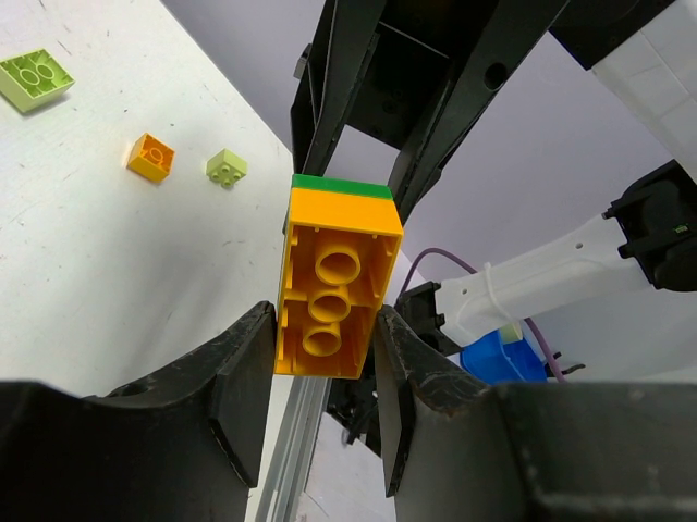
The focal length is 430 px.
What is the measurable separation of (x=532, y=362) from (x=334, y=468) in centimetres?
64.9

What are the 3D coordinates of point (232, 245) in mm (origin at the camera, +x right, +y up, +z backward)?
(-118, 22, -469)

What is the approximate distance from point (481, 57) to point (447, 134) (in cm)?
2.7

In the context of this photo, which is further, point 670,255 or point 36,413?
point 670,255

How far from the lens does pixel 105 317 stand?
32.7cm

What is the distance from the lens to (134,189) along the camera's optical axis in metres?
0.39

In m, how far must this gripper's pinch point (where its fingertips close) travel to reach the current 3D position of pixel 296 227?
0.04

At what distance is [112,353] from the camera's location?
0.32 m

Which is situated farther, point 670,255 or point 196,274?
point 196,274

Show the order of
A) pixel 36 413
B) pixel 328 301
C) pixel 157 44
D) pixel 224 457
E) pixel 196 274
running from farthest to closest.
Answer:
pixel 157 44 > pixel 196 274 > pixel 328 301 > pixel 224 457 > pixel 36 413

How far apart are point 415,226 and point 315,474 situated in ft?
1.55

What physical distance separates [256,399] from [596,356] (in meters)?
1.08

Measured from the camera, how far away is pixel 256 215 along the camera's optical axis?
520 millimetres

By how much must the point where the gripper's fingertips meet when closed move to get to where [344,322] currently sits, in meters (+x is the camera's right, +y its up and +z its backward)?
(0.007, -0.003, 0.004)

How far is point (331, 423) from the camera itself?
0.49 m

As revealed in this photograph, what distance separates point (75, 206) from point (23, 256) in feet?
0.20

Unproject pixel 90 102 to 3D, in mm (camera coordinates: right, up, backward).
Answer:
(-229, 149, -387)

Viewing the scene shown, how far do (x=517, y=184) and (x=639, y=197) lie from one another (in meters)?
0.32

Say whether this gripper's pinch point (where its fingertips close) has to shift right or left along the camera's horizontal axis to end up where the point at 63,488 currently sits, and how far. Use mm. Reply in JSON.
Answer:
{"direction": "left", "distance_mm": 21}

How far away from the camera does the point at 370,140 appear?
675 mm

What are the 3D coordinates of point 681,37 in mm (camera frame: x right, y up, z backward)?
(182, 122, -227)

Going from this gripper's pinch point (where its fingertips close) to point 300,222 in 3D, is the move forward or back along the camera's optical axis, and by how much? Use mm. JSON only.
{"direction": "back", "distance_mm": 37}

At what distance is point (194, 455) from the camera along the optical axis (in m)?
0.06

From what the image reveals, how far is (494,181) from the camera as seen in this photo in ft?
2.28

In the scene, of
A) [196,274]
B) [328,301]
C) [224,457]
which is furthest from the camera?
[196,274]

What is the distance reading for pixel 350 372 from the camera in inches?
5.92

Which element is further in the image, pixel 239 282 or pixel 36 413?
pixel 239 282
